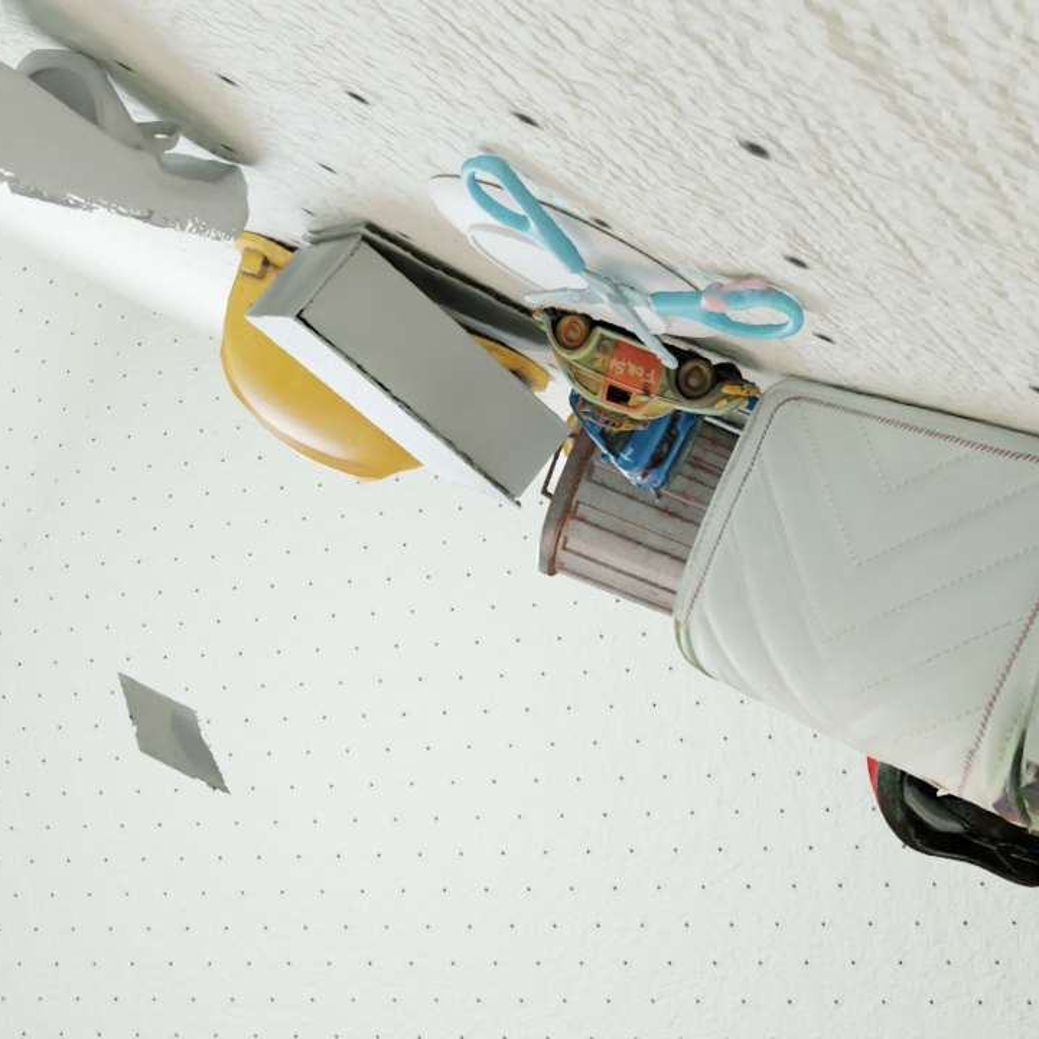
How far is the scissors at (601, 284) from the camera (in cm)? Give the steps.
Opposite edges: (458, 178), (794, 334)
True size parallel to the image plane ≈ 13.5 cm
Size in pixels = sqrt((794 - 458)^2 + (334 - 178)^2) = 370 px
Focal length ≈ 1320 px
Distance from the camera = focal length * true size / size in pixels = 1320 * 13.5 / 370 = 48.2 cm
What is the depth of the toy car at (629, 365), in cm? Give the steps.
Opposite edges: (535, 316), (761, 391)
True size parallel to the image plane ≈ 11.1 cm
Size in pixels = sqrt((761 - 535)^2 + (391 - 316)^2) = 238 px
Distance from the camera = focal length * true size / size in pixels = 1320 * 11.1 / 238 = 61.6 cm
